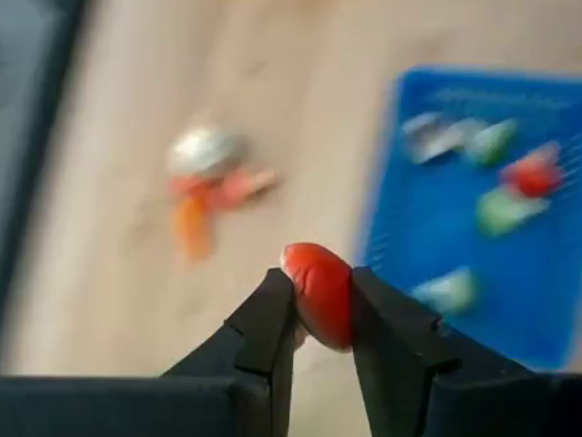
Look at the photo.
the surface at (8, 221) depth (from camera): 0.389 meters
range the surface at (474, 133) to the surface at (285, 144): 0.135 meters
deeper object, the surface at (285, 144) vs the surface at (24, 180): the surface at (24, 180)
